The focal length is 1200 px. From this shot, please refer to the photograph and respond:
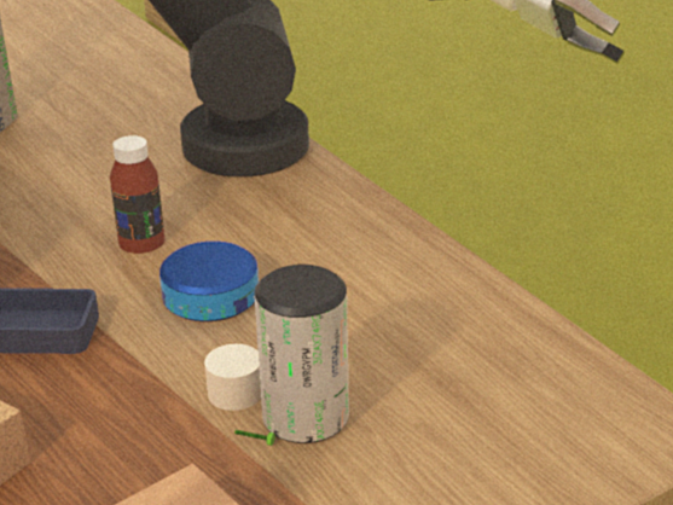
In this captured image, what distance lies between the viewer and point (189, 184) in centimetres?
124.9

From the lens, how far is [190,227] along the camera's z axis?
46.16 inches

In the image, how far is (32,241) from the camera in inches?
45.54

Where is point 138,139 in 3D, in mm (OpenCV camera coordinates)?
(-181, -103, 1103)

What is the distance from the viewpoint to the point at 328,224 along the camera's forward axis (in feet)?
3.850

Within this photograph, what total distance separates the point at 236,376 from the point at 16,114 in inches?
23.83

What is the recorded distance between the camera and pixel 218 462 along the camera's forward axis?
88.1 centimetres

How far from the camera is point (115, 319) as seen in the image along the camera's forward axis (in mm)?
1041

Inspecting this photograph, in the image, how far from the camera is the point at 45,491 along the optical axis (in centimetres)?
85.9

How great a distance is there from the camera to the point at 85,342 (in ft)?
3.279

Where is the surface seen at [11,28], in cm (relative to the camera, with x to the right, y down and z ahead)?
(-43.7, -30.2, 163.4)

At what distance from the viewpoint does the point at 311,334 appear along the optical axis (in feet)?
2.758

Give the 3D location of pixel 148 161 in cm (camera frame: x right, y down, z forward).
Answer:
(-17.2, -8.3, 110.3)
